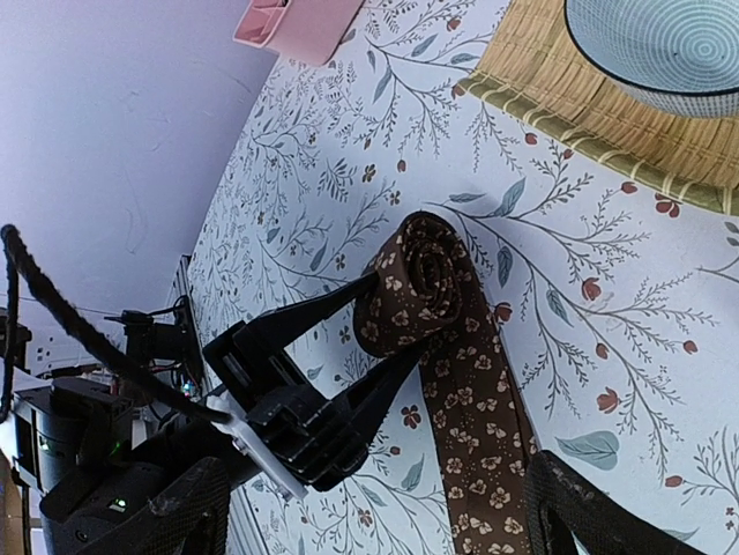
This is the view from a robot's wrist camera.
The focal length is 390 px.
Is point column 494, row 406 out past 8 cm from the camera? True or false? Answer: true
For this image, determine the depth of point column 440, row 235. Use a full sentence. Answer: The picture puts point column 440, row 235 at a depth of 22.8 cm.
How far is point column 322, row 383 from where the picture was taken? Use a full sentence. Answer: Measured from the camera, point column 322, row 383 is 32.7 cm away.
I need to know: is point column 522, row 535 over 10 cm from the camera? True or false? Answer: true
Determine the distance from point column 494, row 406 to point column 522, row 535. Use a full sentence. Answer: Point column 494, row 406 and point column 522, row 535 sit about 7.5 cm from each other.
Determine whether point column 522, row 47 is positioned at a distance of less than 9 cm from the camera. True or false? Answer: false
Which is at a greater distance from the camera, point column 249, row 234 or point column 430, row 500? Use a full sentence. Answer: Of the two, point column 249, row 234 and point column 430, row 500, the farther is point column 249, row 234.
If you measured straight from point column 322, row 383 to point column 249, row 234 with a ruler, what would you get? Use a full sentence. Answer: The vector from point column 322, row 383 to point column 249, row 234 has a length of 25.5 cm.
